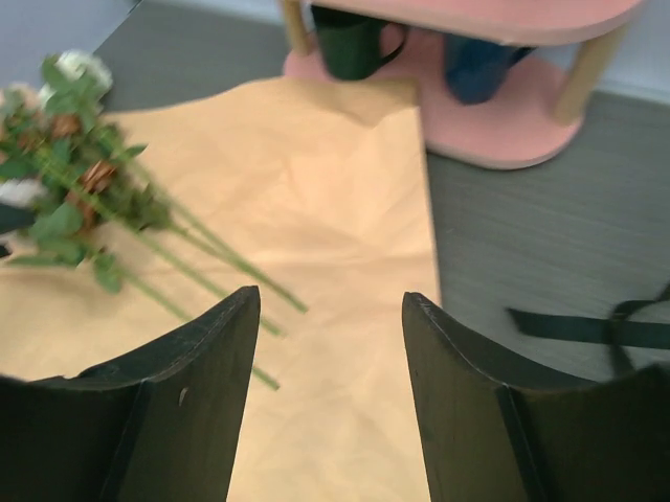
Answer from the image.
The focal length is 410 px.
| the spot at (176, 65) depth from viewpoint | 67 centimetres |
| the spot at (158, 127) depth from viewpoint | 60 centimetres |
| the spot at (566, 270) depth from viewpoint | 43 centimetres |
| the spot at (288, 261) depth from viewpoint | 47 centimetres |
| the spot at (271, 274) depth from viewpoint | 47 centimetres |
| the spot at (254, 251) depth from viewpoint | 49 centimetres |
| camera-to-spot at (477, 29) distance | 34 centimetres |
